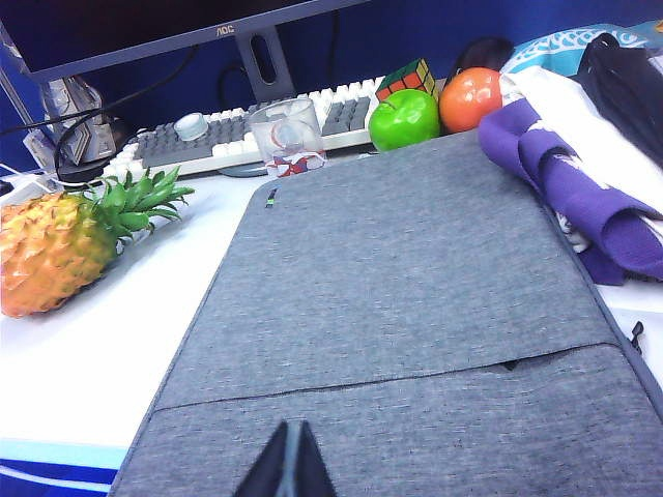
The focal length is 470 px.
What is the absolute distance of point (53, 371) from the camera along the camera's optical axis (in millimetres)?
385

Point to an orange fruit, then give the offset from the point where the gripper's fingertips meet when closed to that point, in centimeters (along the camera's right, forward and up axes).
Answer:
(471, 99), offset (14.9, 39.8, 19.1)

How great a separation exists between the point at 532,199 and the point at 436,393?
0.619 feet

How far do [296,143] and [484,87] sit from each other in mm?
212

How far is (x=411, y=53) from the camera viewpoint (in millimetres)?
701

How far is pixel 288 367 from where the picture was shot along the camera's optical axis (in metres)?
0.29

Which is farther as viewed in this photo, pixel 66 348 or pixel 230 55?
pixel 230 55

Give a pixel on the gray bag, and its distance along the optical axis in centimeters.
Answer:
[414,312], 30.9 centimeters

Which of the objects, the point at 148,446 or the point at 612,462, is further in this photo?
the point at 148,446

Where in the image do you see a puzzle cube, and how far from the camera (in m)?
(405, 78), 0.579 m

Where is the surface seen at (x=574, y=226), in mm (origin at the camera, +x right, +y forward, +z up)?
(159, 317, 14)

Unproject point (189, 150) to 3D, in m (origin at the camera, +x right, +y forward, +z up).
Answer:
(-0.218, 0.693, 0.141)

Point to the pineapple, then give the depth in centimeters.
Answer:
(47, 249), 43.1 centimeters

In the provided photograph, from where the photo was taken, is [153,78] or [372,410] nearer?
[372,410]

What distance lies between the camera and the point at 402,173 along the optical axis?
0.47 m

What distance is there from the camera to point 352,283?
1.157ft

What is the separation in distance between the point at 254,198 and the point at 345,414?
1.044ft

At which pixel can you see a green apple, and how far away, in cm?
[403, 119], 51.7 cm

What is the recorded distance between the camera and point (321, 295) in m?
0.35

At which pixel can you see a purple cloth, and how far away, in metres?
[592,198], 0.298 metres

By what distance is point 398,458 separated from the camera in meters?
0.23

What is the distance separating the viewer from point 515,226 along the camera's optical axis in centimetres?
34.8

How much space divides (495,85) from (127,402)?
44.8cm
